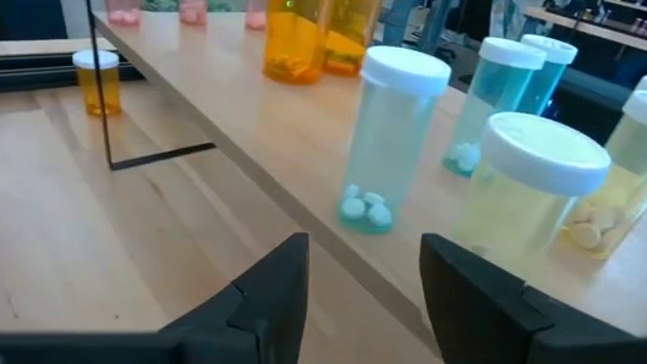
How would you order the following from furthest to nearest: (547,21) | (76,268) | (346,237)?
1. (547,21)
2. (76,268)
3. (346,237)

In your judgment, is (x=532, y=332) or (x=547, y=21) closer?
(x=532, y=332)

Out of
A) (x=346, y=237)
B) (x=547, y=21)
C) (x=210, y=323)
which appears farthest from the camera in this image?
(x=547, y=21)

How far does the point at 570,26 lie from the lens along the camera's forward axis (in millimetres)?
2826

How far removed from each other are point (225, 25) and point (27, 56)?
1.169ft

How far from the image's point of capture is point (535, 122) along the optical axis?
107mm

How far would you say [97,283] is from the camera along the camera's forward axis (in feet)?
0.916

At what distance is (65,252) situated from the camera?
29.8cm

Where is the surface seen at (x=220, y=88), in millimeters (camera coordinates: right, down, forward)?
(-60, -55, 233)

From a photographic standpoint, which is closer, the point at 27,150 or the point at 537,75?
the point at 537,75

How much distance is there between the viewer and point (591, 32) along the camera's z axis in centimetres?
276.6

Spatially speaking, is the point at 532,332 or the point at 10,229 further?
the point at 10,229

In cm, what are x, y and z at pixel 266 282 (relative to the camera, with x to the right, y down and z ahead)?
(-1.1, 1.9, 7.5)

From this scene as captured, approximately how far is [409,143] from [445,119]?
0.130 metres

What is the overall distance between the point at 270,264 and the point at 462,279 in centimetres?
4.1

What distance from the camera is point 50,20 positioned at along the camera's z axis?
1.904 meters

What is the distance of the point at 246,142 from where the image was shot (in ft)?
0.613

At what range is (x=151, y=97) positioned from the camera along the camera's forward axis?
53.9 cm

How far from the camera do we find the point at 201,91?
0.747ft

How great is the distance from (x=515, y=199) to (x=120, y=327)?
251 millimetres

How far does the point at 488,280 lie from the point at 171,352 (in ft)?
0.205

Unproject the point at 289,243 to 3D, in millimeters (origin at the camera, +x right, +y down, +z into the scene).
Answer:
(-8, 15, 97)

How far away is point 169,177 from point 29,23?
2.009 m
